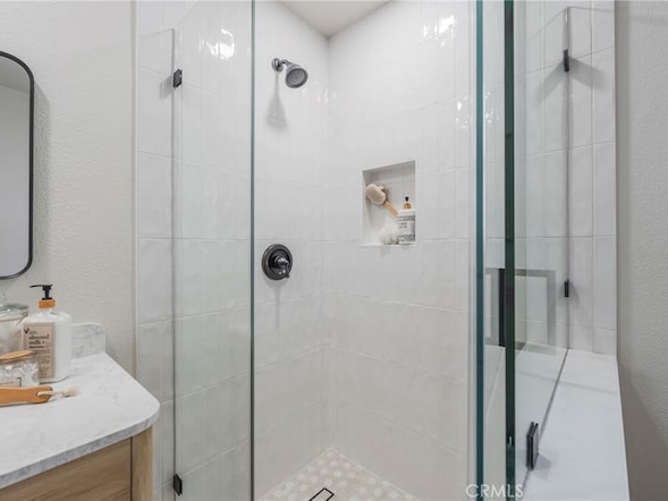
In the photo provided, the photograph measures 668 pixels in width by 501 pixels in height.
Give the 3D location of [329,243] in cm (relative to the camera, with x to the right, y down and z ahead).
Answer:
(-3, -4, 174)

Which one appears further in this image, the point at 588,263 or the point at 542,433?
the point at 588,263

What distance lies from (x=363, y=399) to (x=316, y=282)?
643mm

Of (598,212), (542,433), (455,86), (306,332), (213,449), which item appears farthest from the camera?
(306,332)

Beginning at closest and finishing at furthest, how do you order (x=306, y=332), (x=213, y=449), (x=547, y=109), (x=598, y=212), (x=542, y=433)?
(x=542, y=433) → (x=547, y=109) → (x=213, y=449) → (x=598, y=212) → (x=306, y=332)

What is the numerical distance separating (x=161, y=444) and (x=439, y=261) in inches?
48.3

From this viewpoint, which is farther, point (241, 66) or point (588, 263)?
point (588, 263)

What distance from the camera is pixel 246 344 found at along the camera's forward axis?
2.51 feet

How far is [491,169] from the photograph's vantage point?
0.32m

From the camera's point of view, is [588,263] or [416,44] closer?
[588,263]

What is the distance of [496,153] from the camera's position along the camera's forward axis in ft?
1.08

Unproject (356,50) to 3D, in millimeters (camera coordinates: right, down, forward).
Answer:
(115, -1036, 1634)

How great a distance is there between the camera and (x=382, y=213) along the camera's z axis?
1620 millimetres

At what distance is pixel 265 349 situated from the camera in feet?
4.77

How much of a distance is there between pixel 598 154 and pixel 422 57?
79 cm

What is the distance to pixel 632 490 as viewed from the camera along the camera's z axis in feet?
3.48

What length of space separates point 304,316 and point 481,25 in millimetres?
1473

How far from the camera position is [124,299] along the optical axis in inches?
37.3

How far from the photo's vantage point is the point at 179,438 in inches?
41.0

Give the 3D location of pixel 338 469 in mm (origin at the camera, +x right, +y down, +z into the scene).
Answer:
(21, 1115, 1604)

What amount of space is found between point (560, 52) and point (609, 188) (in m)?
0.47

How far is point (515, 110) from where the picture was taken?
1.35ft

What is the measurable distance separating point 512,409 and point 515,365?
0.05 m
